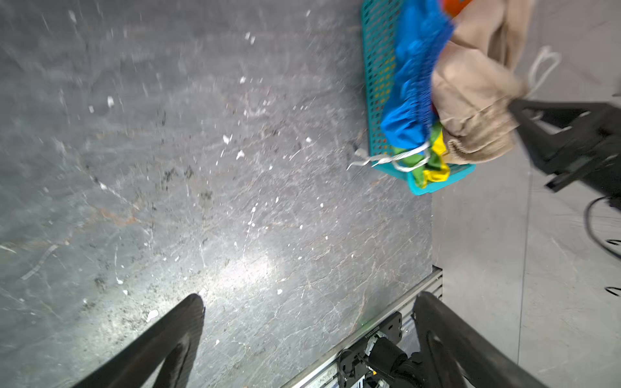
the blue shorts at (413, 84) → the spot at pixel (362, 99) length: 141mm.
